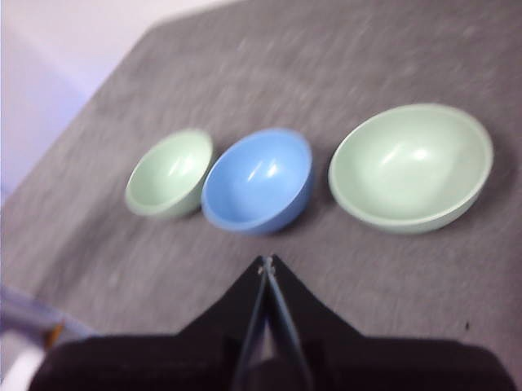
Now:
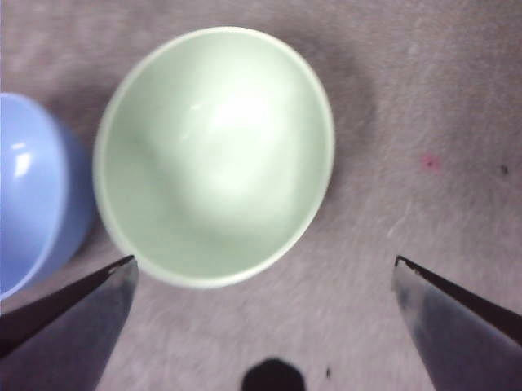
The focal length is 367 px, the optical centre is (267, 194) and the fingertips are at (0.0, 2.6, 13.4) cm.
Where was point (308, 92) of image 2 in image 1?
[475, 143]
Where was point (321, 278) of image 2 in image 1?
[468, 263]
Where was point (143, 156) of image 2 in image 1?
[350, 173]
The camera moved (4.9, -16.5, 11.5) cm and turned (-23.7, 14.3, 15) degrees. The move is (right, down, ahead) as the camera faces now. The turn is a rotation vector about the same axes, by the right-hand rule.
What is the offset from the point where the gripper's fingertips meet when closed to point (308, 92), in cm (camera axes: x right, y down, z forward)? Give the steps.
In image 1: (475, 143)
Lens distortion: small
With the camera's turn undone = (475, 143) rotated by (23.7, -14.3, -15) degrees = (351, -63)
Shift in y = -63 - 92 = -155 px
Pixels from centre = -63 - 194 = -257 px
Depth = (focal length * move down - pixels from centre * move ahead) / shift = (367 * (-16.5) - (-257) * 11.5) / (-155) = (-6055.5 - (-2955.5)) / (-155) = -3100 / (-155) = 20.0 cm
Right of the camera = (x - centre x) * depth / focal length = (308 - 267) * 20.0 / 367 = 2.2 cm
Down from the camera = (y - centre y) * depth / focal length = (92 - 194) * 20.0 / 367 = -5.6 cm
From the fingertips = (right, down, depth) - fingertips = (2.2, -5.6, 20.0) - (0.0, 2.6, 13.4) = (2.2, -8.2, 6.6) cm
If I closed now, would that point be between the fingertips? no
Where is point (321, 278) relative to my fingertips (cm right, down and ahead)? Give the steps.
In image 1: (468, 263)
Lens distortion: small
With the camera's turn undone = (468, 263) rotated by (23.7, -14.3, -15) degrees = (356, 71)
Shift in y = 71 - 278 = -207 px
Pixels from centre = 71 - 194 = -123 px
Depth = (focal length * move down - pixels from centre * move ahead) / shift = (367 * (-16.5) - (-123) * 11.5) / (-207) = (-6055.5 - (-1414.5)) / (-207) = -4641 / (-207) = 22.4 cm
Right of the camera = (x - centre x) * depth / focal length = (321 - 267) * 22.4 / 367 = 3.3 cm
Down from the camera = (y - centre y) * depth / focal length = (278 - 194) * 22.4 / 367 = 5.1 cm
From the fingertips = (right, down, depth) - fingertips = (3.3, 5.1, 22.4) - (0.0, 2.6, 13.4) = (3.3, 2.5, 9.0) cm
If I closed now, would that point be between the fingertips? no
